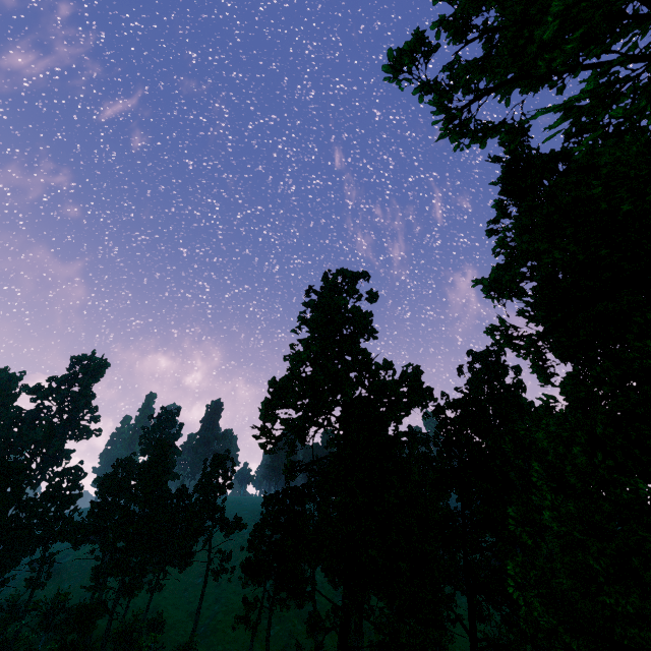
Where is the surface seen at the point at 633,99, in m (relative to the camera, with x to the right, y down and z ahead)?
(4.47, -3.29, 4.73)

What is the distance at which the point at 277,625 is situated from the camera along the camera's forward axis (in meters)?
60.1

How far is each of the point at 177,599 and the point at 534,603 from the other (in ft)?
296

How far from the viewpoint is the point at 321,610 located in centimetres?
6512

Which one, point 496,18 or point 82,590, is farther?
point 82,590

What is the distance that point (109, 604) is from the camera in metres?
68.1

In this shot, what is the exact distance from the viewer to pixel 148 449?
232 ft

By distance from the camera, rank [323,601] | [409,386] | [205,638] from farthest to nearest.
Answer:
[323,601], [205,638], [409,386]

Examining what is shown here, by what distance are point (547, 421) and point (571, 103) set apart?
7942mm

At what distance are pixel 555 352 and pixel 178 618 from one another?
85.8 meters

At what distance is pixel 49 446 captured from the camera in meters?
75.4

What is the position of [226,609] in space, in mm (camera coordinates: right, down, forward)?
(-19805, 56773, 65000)

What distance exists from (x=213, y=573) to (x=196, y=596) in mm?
29108

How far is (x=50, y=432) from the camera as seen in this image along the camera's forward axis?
72.8 meters

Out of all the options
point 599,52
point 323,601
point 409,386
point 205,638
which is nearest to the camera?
point 599,52

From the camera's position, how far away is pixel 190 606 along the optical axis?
6825cm

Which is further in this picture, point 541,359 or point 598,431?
point 541,359

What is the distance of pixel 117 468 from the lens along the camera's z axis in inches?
2586

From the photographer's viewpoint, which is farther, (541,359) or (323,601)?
(323,601)

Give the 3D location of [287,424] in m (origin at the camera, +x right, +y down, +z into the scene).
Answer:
(-4.37, 11.35, 37.25)

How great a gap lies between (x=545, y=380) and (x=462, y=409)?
18772 mm

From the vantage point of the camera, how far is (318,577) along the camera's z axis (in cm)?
7750

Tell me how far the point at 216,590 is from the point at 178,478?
89.0ft
